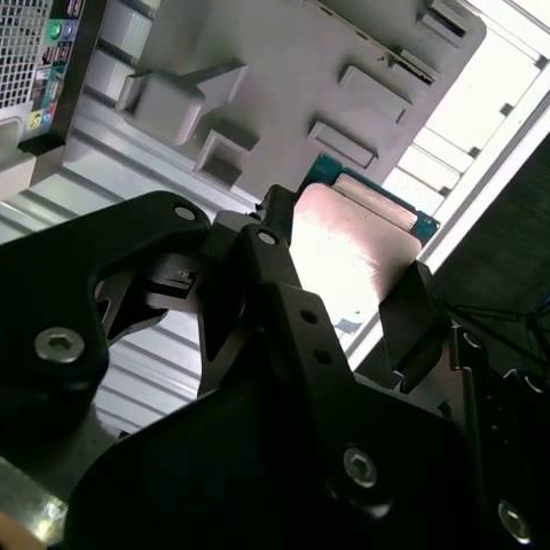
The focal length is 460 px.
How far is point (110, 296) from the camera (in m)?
0.088
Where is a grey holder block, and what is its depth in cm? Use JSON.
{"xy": [164, 105], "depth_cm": 23.2}
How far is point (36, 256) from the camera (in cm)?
7.6
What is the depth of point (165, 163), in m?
0.397
